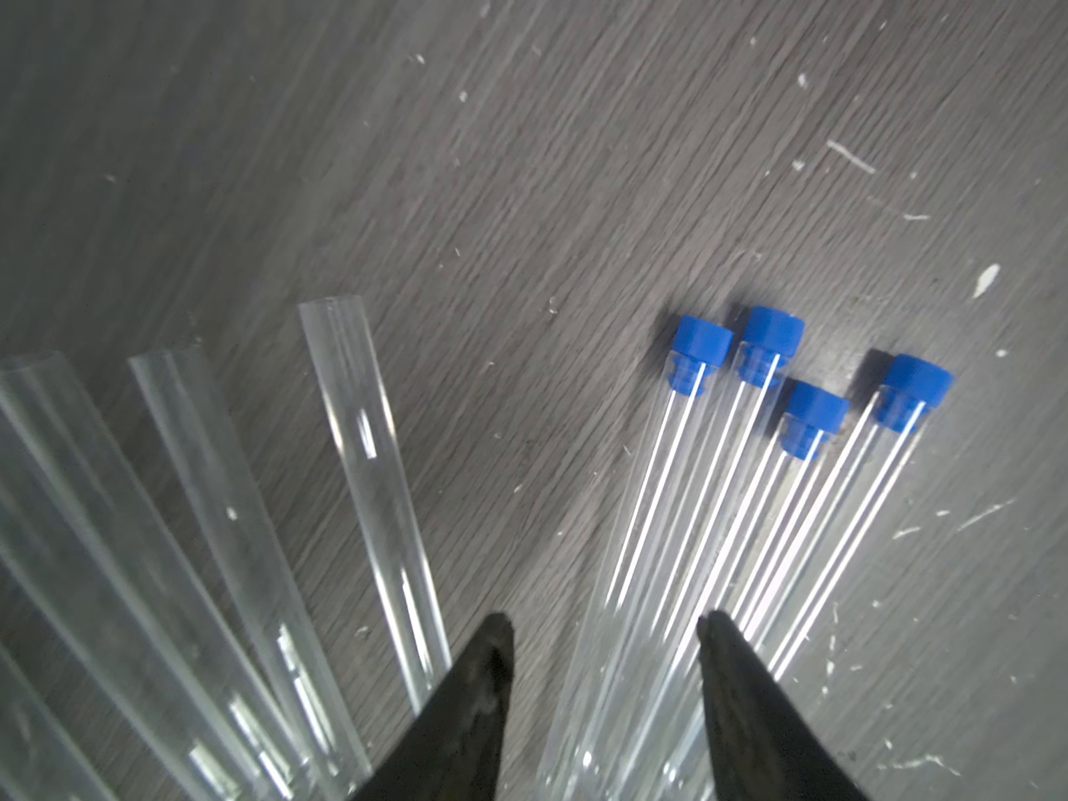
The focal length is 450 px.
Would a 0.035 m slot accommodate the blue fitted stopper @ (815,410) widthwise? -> Yes.
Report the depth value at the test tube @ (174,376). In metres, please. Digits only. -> 0.132
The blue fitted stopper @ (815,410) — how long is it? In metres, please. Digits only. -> 0.020
